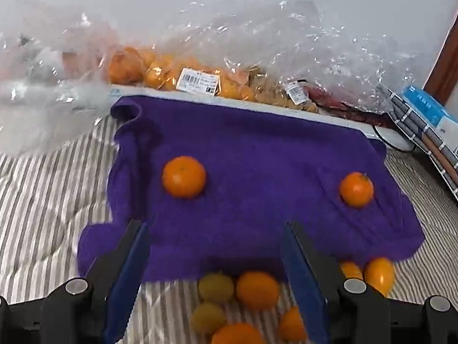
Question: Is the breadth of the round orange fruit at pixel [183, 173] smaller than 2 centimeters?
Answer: No.

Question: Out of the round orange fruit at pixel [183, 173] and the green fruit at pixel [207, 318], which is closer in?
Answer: The green fruit.

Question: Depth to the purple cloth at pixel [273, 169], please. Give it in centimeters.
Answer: 36.1 centimeters.

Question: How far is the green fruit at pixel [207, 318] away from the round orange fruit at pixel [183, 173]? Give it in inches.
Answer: 5.3 inches.

